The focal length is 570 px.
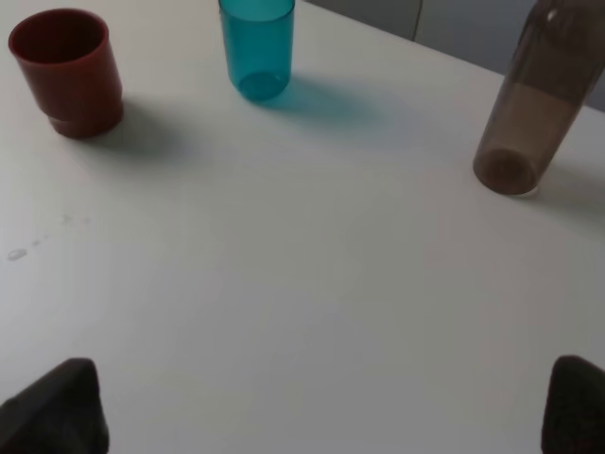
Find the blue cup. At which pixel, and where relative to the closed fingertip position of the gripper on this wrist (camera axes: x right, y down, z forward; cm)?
[256, 45], offset (-4.6, -19.4, 40.1)

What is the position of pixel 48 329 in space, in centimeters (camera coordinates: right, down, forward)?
(-18.7, 7.4, 42.6)

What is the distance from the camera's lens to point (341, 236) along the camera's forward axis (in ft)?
1.59

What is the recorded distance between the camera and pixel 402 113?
579mm

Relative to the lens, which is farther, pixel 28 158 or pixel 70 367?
pixel 28 158

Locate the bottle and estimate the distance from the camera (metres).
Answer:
[529, 105], 0.435 metres

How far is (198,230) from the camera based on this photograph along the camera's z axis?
482 mm

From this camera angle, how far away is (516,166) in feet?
1.61

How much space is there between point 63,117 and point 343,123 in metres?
0.26

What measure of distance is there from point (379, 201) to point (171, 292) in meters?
0.20

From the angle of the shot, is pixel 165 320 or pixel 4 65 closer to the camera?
pixel 165 320

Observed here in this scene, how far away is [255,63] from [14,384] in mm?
333

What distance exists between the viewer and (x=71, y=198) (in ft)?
1.62

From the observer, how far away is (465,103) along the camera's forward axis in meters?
0.59

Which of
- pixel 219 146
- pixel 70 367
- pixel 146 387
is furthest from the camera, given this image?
pixel 219 146

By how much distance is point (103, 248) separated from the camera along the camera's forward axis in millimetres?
467

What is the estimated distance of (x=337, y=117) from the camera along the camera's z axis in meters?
0.57

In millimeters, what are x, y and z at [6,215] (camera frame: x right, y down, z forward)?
(-246, -11, 480)

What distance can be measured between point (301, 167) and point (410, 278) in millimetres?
145
